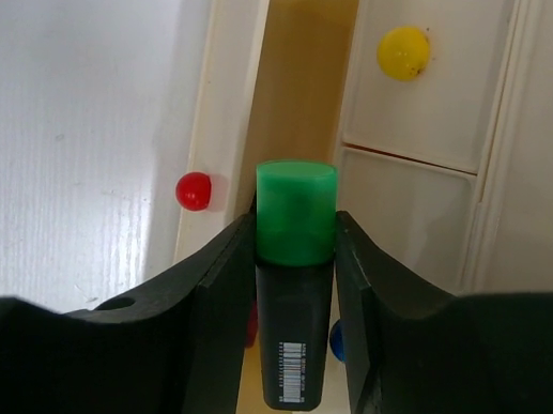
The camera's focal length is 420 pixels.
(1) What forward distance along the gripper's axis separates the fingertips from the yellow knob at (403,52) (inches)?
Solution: 1.8 in
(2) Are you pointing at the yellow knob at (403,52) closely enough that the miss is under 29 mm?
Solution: no
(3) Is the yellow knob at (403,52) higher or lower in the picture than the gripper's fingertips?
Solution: higher
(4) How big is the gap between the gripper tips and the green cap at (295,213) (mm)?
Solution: 22 mm
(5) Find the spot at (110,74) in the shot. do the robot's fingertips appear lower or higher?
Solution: lower
